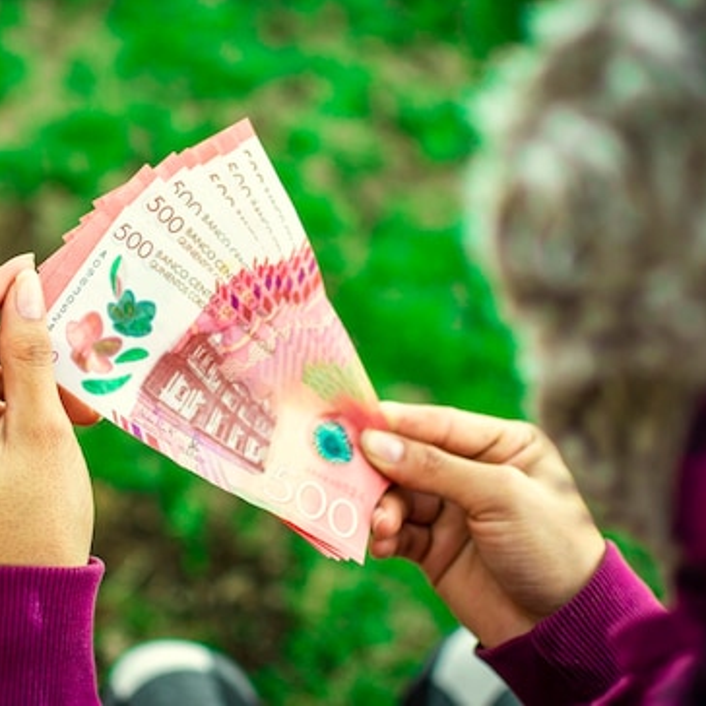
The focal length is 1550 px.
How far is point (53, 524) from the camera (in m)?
0.477
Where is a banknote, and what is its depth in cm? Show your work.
Pixel: (220, 338)
Edges: (123, 187), (363, 559)
Size in pixels = √((363 − 123)² + (559 − 187)²) = 443 px
Real size ≈ 15.3 cm
Distance from the camera = focal length × real size / size in pixels = 1550 × 15.3 / 443 = 53.5 cm
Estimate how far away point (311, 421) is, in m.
0.550
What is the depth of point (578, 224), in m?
0.323
